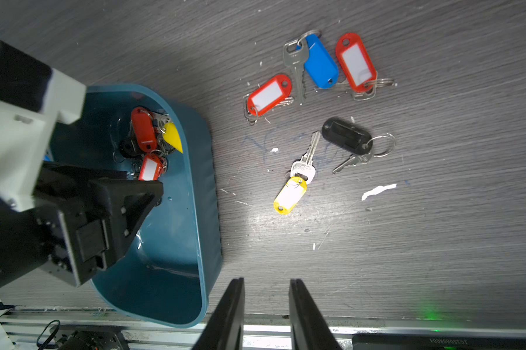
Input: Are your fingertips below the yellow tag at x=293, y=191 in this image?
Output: yep
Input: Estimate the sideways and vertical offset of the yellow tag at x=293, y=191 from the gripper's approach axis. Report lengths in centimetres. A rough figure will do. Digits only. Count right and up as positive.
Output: (2, -2)
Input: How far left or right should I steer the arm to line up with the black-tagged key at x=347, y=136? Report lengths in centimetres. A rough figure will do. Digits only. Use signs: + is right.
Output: 7
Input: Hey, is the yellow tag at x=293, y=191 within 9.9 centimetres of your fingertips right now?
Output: nope
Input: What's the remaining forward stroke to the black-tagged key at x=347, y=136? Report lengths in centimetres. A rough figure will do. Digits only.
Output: 12
